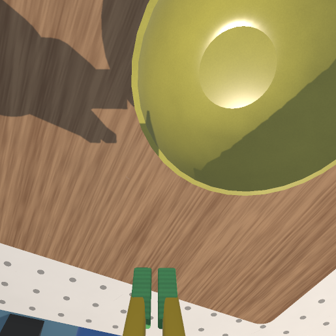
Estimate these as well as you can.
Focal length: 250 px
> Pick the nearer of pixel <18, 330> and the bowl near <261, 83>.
I'd say the bowl near <261, 83>.
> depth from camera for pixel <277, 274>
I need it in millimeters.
I'd estimate 267 mm.
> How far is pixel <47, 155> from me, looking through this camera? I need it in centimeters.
It's roughly 19.2 cm from the lens.
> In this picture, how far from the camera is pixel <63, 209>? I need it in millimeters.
It's 218 mm away.
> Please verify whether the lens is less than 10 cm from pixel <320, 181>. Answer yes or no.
no
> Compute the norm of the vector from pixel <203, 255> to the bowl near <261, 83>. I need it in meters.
Around 0.169 m.
